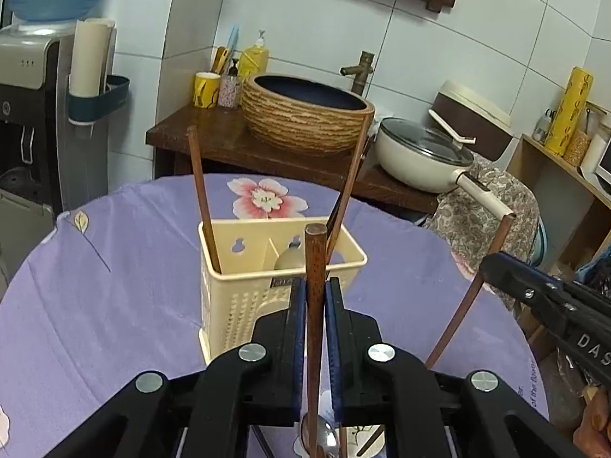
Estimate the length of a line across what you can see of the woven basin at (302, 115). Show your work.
True span: about 32.5 cm
Edge pixels: (241, 99), (359, 131)
Span in the image = sqrt((359 - 241)^2 + (131 - 99)^2) = 122 px
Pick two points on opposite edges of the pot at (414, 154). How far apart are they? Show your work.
True span: about 24.7 cm
Edge pixels: (375, 140), (463, 173)
Span in the image = sqrt((463 - 375)^2 + (173 - 140)^2) = 94 px
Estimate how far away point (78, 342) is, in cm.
27.8
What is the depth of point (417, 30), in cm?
104.8
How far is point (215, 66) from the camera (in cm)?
107.6
